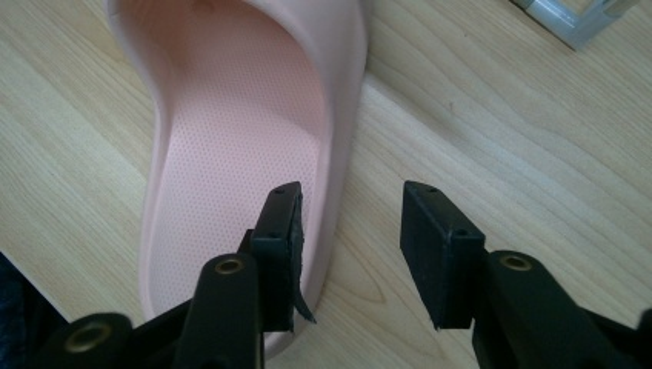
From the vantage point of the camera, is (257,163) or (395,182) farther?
(395,182)

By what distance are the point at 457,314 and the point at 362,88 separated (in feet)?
0.44

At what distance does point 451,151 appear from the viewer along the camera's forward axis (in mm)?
176

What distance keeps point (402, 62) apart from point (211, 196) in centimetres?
12.3

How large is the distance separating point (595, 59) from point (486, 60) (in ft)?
0.19

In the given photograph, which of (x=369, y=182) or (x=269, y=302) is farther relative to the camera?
(x=369, y=182)

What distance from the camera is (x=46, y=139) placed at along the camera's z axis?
187 millimetres

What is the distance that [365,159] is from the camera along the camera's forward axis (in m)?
0.18

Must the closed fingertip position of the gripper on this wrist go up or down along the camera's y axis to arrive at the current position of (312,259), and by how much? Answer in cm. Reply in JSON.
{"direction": "down", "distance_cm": 2.6}

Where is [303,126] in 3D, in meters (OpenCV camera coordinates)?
(-0.010, -0.027, 0.155)

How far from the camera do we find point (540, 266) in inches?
2.69

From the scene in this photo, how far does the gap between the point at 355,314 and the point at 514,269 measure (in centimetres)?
11.4

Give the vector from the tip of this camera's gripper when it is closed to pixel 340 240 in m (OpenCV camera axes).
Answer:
(-0.001, 0.023, 0.061)

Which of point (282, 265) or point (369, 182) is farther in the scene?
point (369, 182)

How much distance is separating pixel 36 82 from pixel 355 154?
0.617 ft

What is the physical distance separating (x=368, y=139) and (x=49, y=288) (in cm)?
18.8

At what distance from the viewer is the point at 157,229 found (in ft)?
0.49

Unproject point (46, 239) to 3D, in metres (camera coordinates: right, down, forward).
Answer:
(-0.151, 0.030, 0.180)

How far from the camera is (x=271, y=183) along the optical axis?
0.15 metres

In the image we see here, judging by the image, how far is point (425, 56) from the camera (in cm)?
18.3

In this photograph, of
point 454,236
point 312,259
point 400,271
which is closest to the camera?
point 454,236

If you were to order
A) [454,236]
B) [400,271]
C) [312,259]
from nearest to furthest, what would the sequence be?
[454,236] < [312,259] < [400,271]

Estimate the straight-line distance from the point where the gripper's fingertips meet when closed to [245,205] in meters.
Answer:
0.06

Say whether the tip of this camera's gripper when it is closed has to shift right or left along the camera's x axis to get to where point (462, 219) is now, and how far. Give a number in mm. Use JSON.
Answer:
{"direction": "right", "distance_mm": 23}

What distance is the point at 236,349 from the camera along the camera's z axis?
1.95 inches

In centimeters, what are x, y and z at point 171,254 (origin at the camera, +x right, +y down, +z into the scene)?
(-6.8, 3.1, 14.8)

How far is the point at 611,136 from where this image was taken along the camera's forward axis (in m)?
0.17
